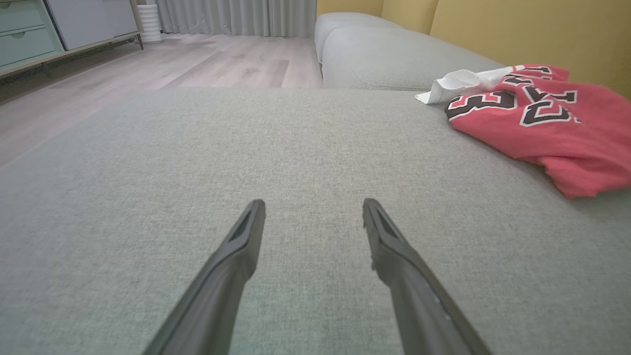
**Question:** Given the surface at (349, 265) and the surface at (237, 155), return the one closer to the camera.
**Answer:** the surface at (349, 265)

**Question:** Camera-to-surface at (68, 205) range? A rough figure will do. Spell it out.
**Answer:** eighteen centimetres

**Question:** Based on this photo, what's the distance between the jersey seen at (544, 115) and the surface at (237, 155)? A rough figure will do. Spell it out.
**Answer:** twenty-eight centimetres

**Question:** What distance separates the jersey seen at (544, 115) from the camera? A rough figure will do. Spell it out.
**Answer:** twenty-one centimetres

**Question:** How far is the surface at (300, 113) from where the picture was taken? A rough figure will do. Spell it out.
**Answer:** thirty-one centimetres

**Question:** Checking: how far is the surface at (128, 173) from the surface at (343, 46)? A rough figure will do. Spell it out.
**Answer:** ninety-seven centimetres

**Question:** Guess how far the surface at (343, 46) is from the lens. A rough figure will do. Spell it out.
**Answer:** ninety-nine centimetres

